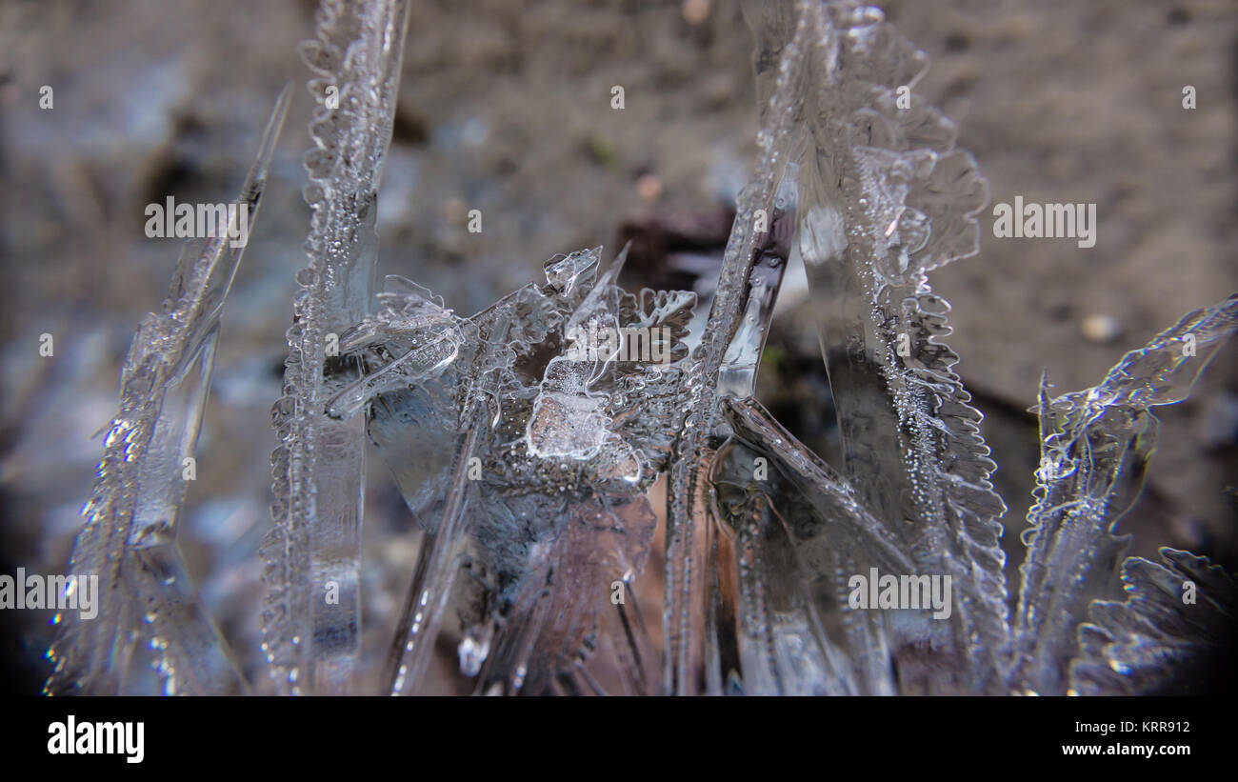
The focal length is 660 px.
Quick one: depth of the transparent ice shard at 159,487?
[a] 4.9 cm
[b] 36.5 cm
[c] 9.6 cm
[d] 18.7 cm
a
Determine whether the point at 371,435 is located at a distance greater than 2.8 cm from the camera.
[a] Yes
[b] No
a
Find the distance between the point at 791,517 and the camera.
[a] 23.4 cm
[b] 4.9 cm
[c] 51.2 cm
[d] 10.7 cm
b
